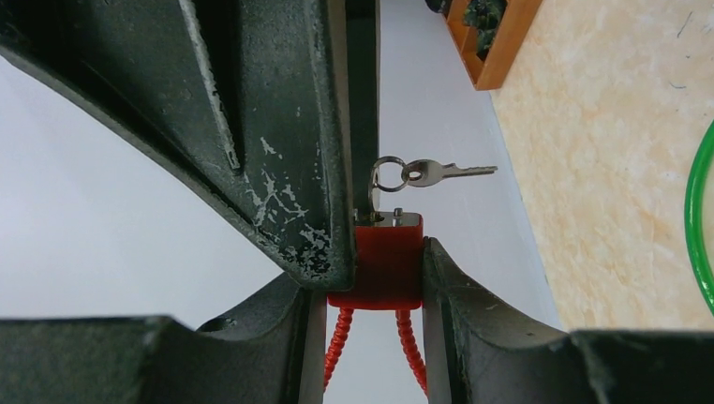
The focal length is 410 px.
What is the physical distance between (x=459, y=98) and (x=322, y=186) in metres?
0.744

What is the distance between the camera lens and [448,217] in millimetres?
709

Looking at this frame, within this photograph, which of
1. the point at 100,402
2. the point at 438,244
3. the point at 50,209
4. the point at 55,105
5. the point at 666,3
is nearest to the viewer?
the point at 100,402

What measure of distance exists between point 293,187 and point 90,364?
0.053m

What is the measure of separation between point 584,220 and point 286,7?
574mm

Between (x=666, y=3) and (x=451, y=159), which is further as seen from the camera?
(x=451, y=159)

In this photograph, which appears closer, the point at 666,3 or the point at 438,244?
the point at 438,244

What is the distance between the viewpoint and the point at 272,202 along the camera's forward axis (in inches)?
3.33

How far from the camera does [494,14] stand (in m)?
0.584

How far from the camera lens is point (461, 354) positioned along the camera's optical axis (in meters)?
0.075

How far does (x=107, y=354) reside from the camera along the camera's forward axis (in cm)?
3.3

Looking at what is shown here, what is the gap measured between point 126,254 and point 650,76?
760mm

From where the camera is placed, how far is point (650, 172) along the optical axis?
0.417 metres

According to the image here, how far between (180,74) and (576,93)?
553 millimetres

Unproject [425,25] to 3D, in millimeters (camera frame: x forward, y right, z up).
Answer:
(809, 141, 358)

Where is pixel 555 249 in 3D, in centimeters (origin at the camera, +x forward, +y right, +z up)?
(61.9, 31.2, -7.5)

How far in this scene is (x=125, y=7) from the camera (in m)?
0.075

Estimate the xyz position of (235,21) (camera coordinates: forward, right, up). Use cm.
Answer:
(7.3, -2.2, 3.2)

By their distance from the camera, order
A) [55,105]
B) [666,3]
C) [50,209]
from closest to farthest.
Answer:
[666,3], [50,209], [55,105]

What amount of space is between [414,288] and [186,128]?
0.276ft

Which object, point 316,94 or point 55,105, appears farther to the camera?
point 55,105

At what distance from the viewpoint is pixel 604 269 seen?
0.513 meters

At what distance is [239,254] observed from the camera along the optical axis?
68.0cm
